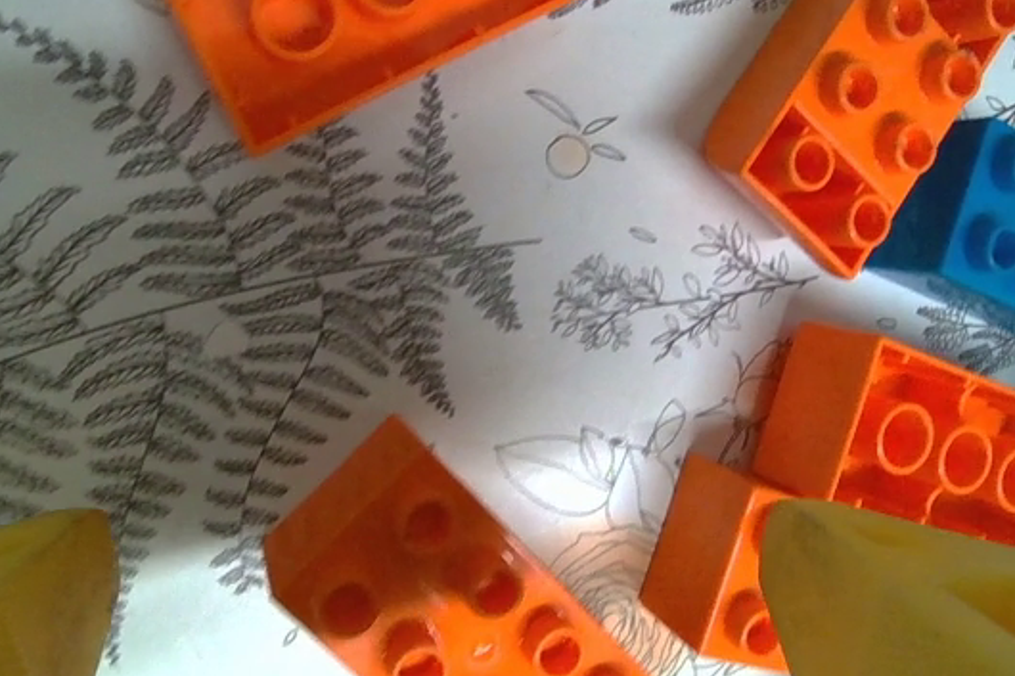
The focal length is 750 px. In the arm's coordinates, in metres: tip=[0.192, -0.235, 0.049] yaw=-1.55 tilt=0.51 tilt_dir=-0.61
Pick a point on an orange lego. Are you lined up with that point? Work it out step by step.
Orange lego: pixel (445, 590)
Going straight down, the gripper lands at: (398, 490)
Error right in the image ≈ 0.008 m
Error up in the image ≈ -0.016 m
Image right, in the arm's axes = (cos(yaw), sin(yaw)) = (cos(-1.55), sin(-1.55)) = (0.021, -1.000)
Image up, in the arm's axes = (-sin(yaw), cos(yaw)) = (1.000, 0.021)
Move = error right × image right + error up × image up = 0.008 × (0.021, -1.000) + (-0.016) × (1.000, 0.021) = (-0.016, -0.008) m
Goal = tip + move = (0.192, -0.235) + (-0.016, -0.008) = (0.176, -0.243) m
Length of the move = √((-0.016)² + (-0.008)²) = 0.018 m
Lined up (within 0.02 m)? 0.018 < 0.02, so yes
